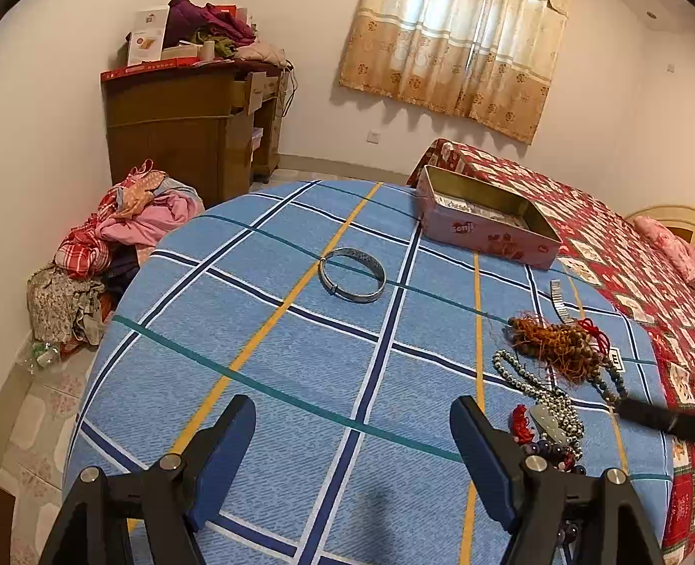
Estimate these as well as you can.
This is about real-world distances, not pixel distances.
Operator: Work out how far the spot at pixel (x=432, y=410) is from the spot at pixel (x=580, y=363).
Robot: about 6.5 inches
Operator: What's the distance to the spot at pixel (x=326, y=552) from the camera position?
Robot: about 3.8 inches
Operator: dist the spot at pixel (x=501, y=208) to the spot at pixel (x=412, y=431)?
Robot: about 17.7 inches
Operator: Out of the spot at pixel (x=258, y=156) and the spot at pixel (x=432, y=410), which one is the farther away?
Robot: the spot at pixel (x=258, y=156)
Operator: i need the depth for the spot at pixel (x=580, y=363)
Robot: about 8.5 inches
Operator: Quick one: depth of the spot at pixel (x=501, y=208)?
Robot: about 18.9 inches
Operator: please estimate depth for the spot at pixel (x=412, y=431)
Robot: about 6.4 inches
